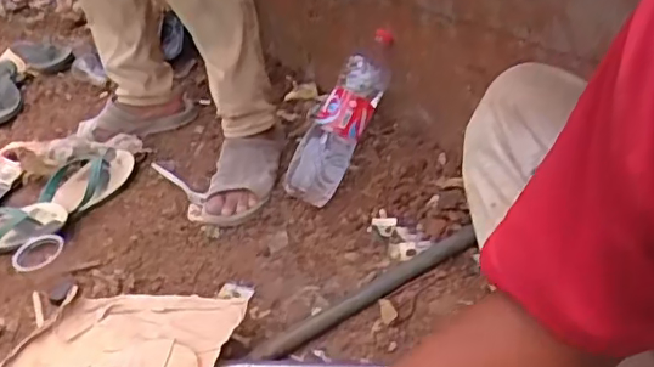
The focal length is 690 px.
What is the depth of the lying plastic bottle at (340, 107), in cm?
119.7
